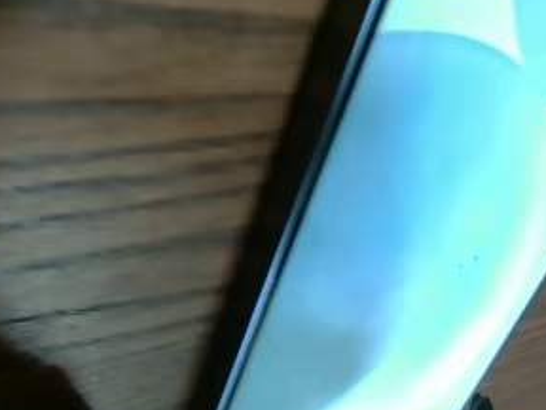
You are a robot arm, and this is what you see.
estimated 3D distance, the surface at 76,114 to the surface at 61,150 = 0.2 in.
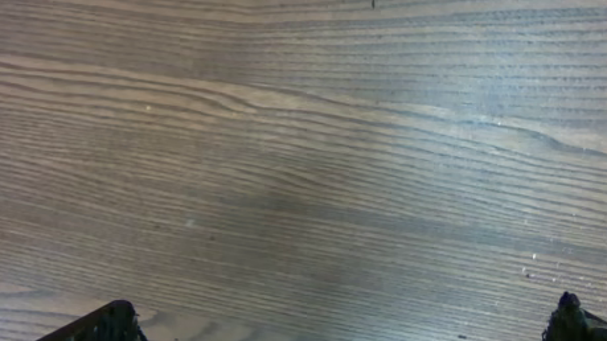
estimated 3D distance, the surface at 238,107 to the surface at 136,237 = 4.5 in.
